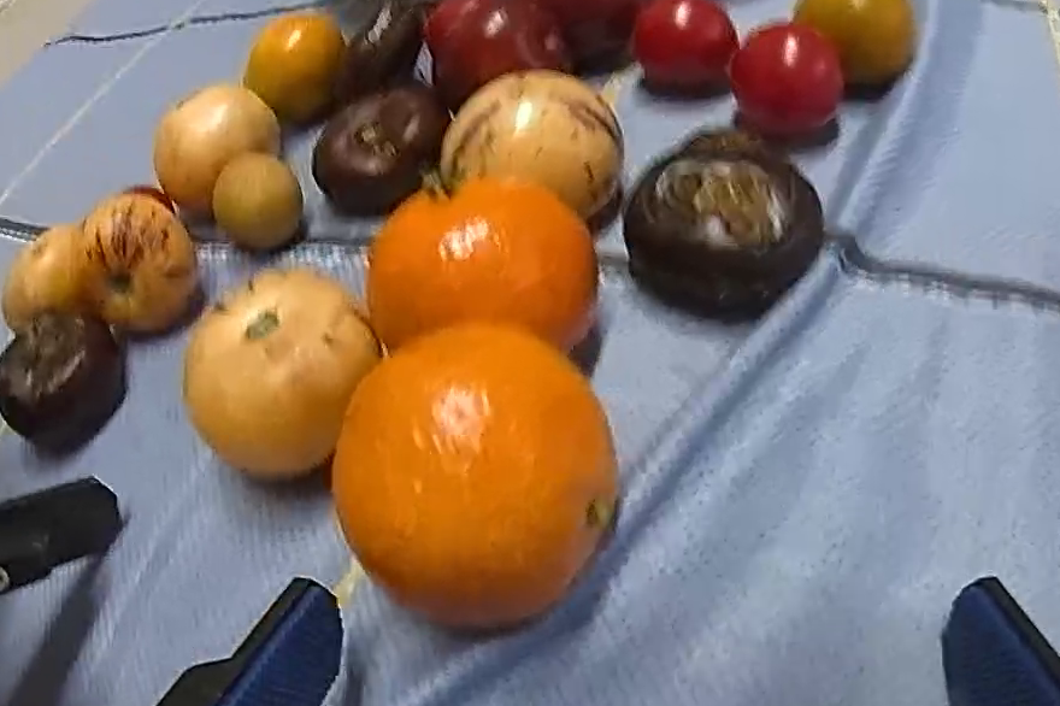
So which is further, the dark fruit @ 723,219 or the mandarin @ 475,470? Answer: The dark fruit
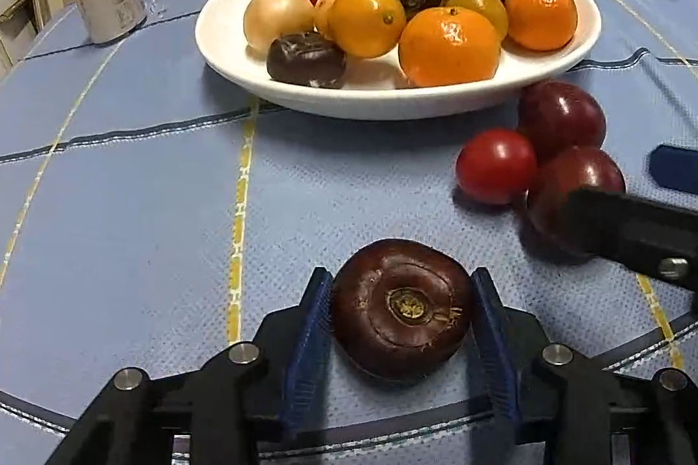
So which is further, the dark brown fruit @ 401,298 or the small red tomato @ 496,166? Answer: The small red tomato
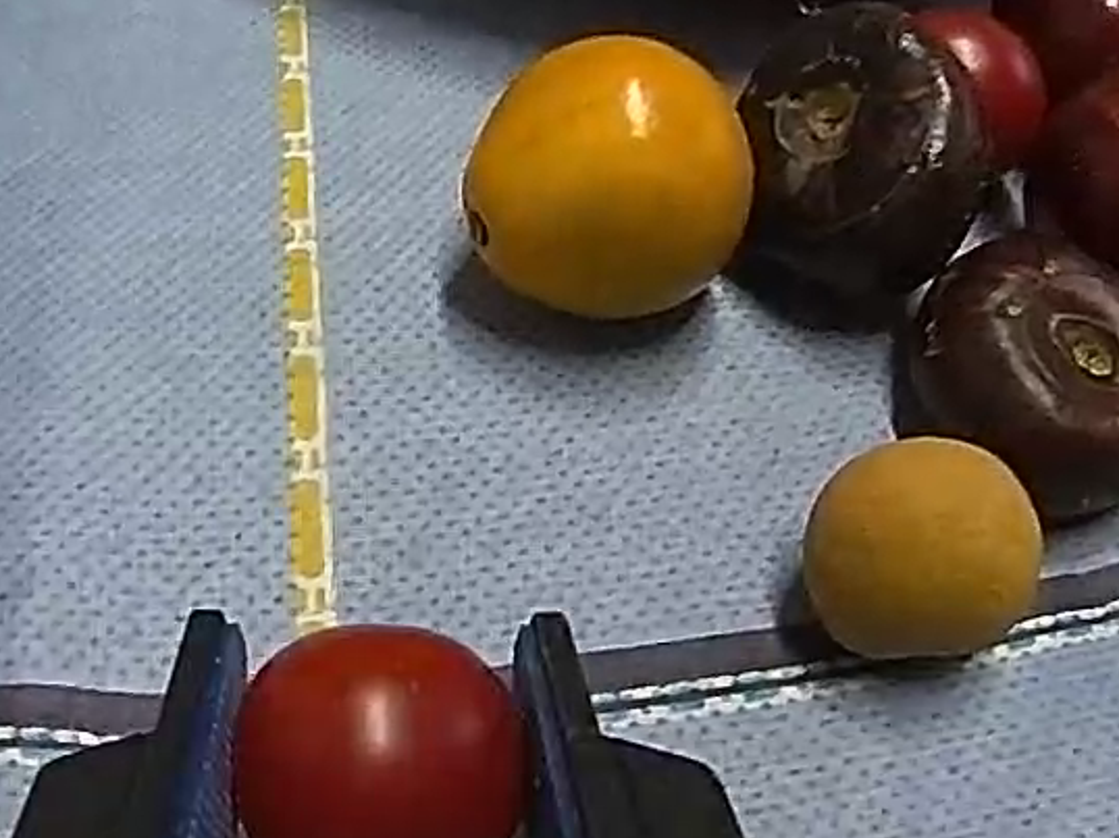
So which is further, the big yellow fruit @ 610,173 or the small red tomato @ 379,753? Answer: The big yellow fruit
